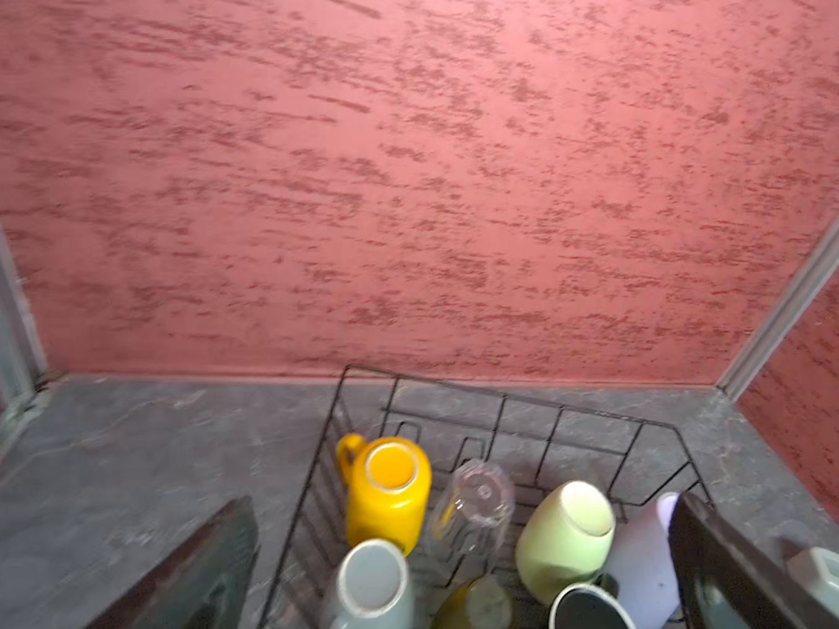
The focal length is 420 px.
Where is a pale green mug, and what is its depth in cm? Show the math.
Location: (563, 544)
Endpoints: (530, 592), (601, 492)
Size in the image = √((601 - 530)² + (592 - 492)²) = 123 px
True size ≈ 12.7 cm
Distance from the camera = focal length × true size / size in the image = 420 × 12.7 / 123 = 43.4 cm
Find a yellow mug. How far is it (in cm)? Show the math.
Location: (385, 467)
Endpoints: (348, 491), (428, 498)
Size in the image = √((428 - 348)² + (498 - 491)²) = 80 px
True size ≈ 7.6 cm
Distance from the camera = focal length × true size / size in the image = 420 × 7.6 / 80 = 39.9 cm
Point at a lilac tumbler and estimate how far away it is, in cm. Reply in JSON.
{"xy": [641, 571], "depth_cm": 41.7}
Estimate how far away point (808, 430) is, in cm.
76.6
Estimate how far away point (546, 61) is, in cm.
47.3
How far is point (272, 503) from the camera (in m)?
0.477
